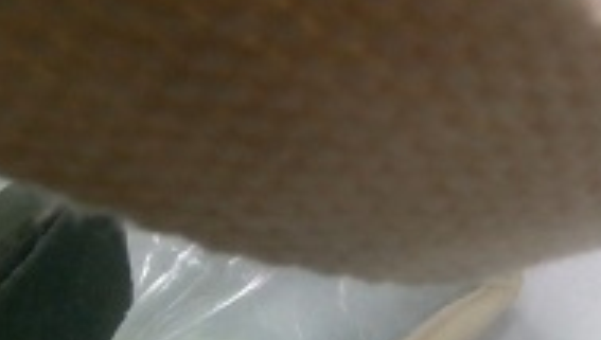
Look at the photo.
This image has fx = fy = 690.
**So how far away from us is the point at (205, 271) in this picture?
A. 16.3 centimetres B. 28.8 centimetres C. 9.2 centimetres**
A. 16.3 centimetres

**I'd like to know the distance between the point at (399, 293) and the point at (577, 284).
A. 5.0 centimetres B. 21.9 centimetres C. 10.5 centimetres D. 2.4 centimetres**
A. 5.0 centimetres

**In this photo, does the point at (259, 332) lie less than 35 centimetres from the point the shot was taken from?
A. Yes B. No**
A. Yes

